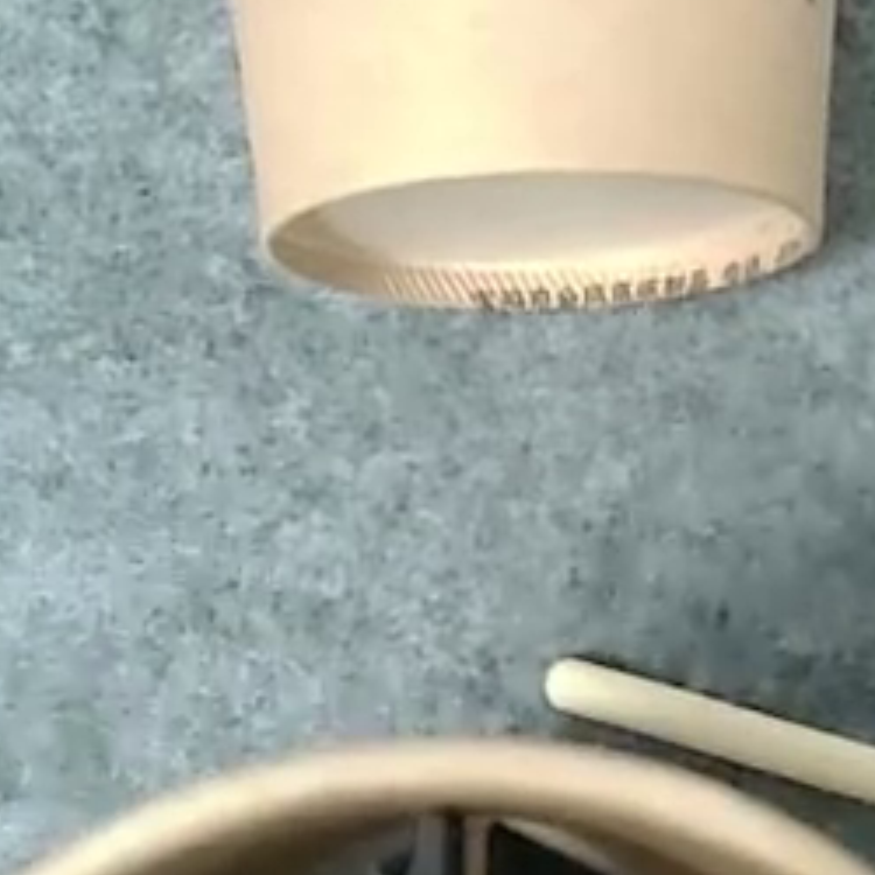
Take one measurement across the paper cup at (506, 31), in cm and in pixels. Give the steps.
Real size ~ 4.8 cm
Edge pixels: (239, 31), (831, 31)
Size in pixels = 831 - 239 = 592 px
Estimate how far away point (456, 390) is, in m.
0.164
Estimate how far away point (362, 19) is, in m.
0.119
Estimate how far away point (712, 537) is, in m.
0.158
